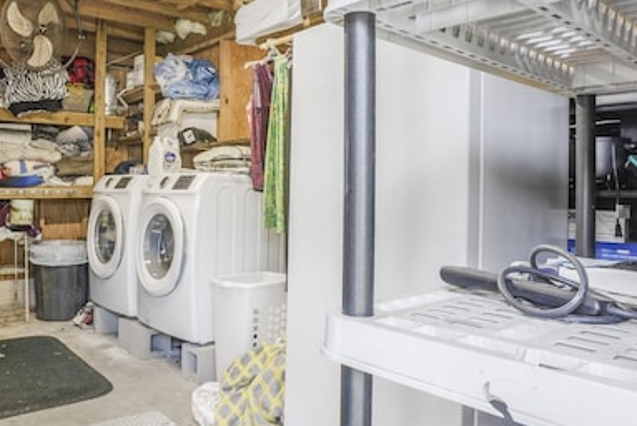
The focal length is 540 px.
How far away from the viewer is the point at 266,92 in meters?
3.03

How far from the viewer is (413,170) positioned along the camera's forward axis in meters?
1.56

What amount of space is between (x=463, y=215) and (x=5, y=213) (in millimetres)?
4205

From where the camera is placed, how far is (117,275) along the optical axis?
12.1 feet

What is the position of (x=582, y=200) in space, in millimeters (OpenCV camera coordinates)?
(637, -32, 1427)

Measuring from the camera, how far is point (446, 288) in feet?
3.05

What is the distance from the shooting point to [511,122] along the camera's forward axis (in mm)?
1599

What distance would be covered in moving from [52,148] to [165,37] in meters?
1.51

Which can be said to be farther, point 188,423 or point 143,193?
point 143,193

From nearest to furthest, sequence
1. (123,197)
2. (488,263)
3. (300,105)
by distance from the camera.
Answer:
(488,263) < (300,105) < (123,197)

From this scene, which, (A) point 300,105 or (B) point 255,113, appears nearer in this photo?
(A) point 300,105

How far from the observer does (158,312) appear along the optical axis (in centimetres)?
325

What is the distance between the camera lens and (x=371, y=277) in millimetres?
692

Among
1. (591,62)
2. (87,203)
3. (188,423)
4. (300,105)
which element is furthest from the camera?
(87,203)

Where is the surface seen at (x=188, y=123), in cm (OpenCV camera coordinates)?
(-109, -74, 442)

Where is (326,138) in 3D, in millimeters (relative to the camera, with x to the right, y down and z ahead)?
(21, -243, 1788)

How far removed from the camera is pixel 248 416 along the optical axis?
2.11m

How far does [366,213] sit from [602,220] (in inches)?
90.2

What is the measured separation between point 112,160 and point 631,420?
5.42 metres

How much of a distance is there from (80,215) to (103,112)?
106 cm

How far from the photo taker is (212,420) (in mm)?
2296

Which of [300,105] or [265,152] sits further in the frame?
[265,152]

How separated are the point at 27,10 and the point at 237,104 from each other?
5.71ft
